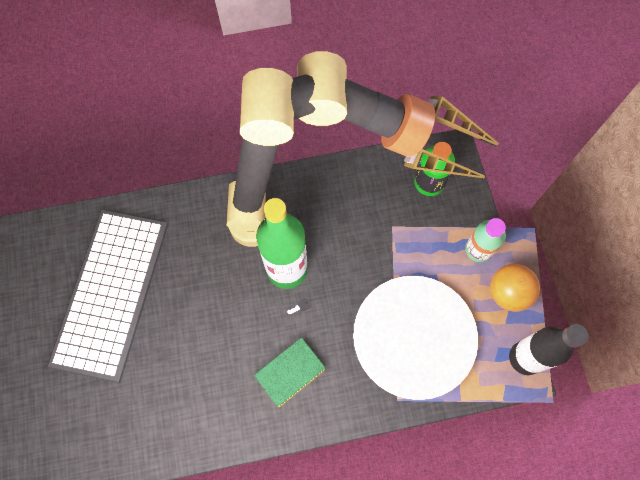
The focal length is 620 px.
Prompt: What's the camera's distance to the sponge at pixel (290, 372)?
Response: Relative to the camera, the sponge at pixel (290, 372) sits at a depth of 1.049 m.

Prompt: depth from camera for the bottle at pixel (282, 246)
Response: The distance from the camera to the bottle at pixel (282, 246) is 0.928 m.

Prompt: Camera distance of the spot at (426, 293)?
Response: The camera depth at the spot at (426, 293) is 1.109 m.

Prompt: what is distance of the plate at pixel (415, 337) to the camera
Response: Looking through the camera, the plate at pixel (415, 337) is about 1.090 m away.

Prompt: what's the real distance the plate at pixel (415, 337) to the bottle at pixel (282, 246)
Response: The distance of the plate at pixel (415, 337) from the bottle at pixel (282, 246) is about 0.322 m.

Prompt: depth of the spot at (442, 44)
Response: In this image, the depth of the spot at (442, 44) is roughly 2.070 m.

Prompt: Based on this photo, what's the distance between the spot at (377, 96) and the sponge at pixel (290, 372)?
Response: Measured in 3D, the distance from the spot at (377, 96) to the sponge at pixel (290, 372) is 0.494 m.

